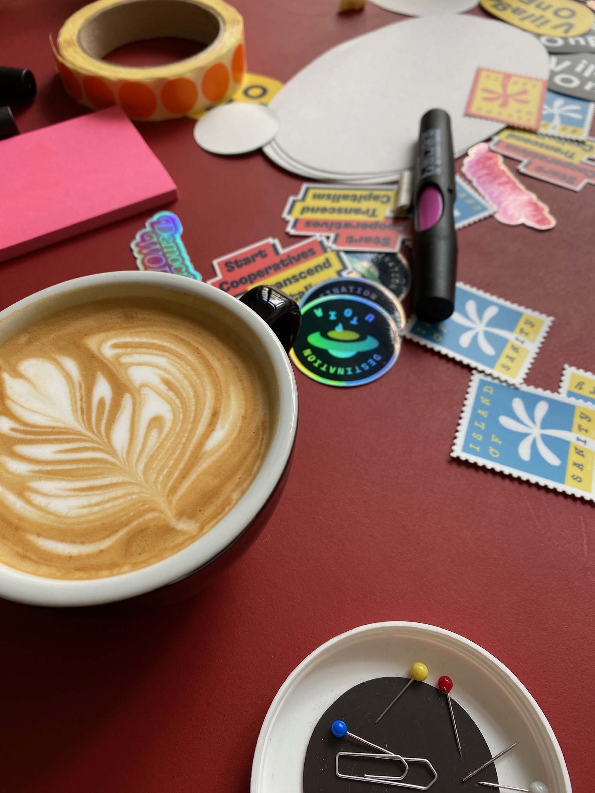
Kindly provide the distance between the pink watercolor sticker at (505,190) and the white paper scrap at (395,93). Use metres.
It comes to 0.103m.
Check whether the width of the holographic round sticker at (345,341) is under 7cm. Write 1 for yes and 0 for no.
1
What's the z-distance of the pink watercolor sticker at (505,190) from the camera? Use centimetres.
It's 40.0cm away.
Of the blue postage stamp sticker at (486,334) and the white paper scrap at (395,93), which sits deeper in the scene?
The white paper scrap is more distant.
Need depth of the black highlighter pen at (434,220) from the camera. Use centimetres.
I'd estimate 35.9cm.
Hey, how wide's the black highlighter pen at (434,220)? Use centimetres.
Something like 2.0cm.
